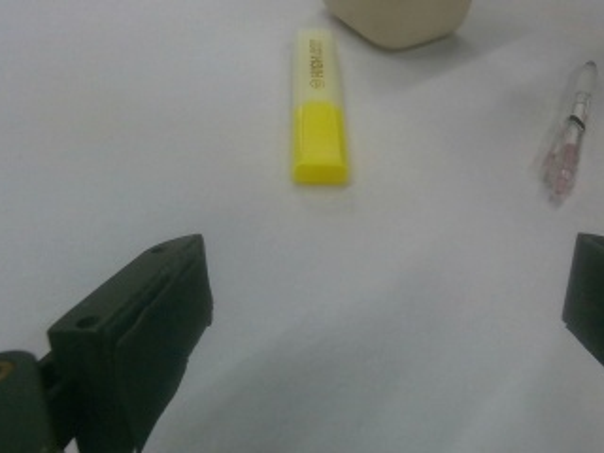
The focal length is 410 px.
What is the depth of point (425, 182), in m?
0.191
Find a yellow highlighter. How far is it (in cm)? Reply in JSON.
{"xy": [321, 148], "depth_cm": 17.6}
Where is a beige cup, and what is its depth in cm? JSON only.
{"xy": [399, 23], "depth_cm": 23.9}
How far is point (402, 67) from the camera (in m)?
0.251
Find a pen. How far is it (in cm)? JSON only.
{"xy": [559, 168], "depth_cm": 19.5}
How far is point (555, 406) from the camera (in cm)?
13.2
